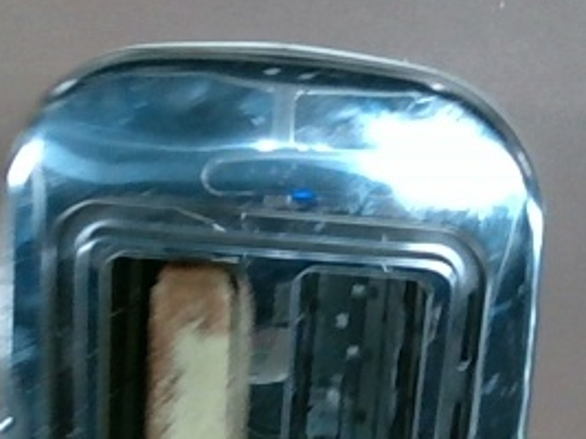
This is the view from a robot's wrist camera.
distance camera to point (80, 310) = 234 mm
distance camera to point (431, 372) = 235 mm
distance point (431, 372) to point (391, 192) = 52 mm
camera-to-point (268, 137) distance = 224 mm
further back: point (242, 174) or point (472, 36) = point (472, 36)
